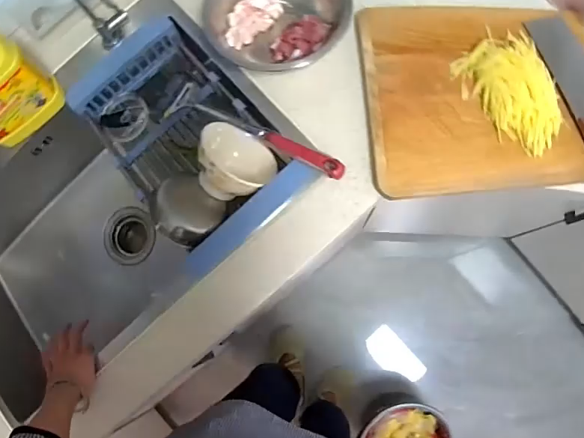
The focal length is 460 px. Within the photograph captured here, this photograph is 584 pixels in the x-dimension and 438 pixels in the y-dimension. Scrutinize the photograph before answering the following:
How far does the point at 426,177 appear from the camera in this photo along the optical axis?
58.1cm

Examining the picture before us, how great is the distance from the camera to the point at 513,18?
2.023 feet

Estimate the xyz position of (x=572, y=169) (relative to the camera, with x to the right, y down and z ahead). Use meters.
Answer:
(0.397, -0.066, 0.565)

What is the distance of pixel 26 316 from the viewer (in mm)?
847

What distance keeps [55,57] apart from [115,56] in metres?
0.124

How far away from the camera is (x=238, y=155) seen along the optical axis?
0.676 metres

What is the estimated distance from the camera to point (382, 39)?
24.55 inches

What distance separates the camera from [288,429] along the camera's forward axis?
2.368 feet

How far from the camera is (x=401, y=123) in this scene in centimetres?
60.5

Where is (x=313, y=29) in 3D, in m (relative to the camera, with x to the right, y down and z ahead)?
(0.028, -0.272, 0.624)

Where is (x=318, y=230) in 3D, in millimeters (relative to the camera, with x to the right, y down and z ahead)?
(36, 15, 612)

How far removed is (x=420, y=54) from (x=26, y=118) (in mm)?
604

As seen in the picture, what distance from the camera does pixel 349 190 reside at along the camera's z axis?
612 millimetres

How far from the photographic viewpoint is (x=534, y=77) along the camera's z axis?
569 millimetres
